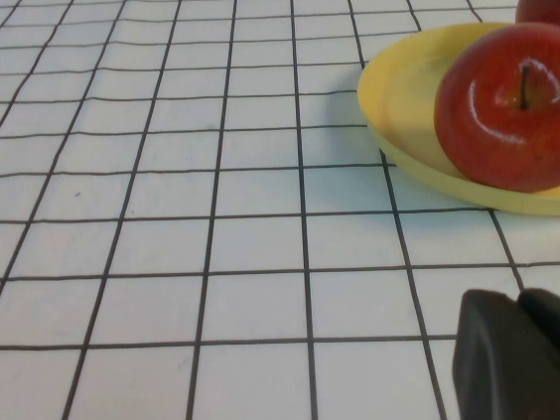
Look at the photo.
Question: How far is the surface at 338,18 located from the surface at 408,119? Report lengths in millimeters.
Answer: about 146 mm

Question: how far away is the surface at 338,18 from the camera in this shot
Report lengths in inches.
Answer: about 18.4 in

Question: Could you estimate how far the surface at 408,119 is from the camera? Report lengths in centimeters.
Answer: about 36.2 cm

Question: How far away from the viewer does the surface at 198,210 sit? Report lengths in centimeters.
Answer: about 31.3 cm

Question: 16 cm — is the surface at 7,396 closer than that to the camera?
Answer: no

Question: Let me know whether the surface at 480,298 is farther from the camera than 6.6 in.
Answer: no

